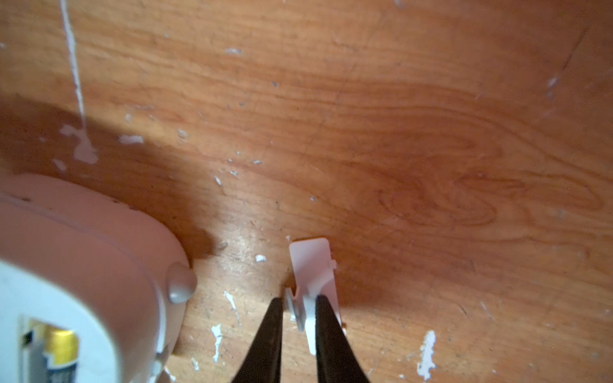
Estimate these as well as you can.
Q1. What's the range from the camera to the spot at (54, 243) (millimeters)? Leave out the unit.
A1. 61

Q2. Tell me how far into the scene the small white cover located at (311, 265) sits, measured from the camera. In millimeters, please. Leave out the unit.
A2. 94

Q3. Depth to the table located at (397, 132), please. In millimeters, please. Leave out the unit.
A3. 81

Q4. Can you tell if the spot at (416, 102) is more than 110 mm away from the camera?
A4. No

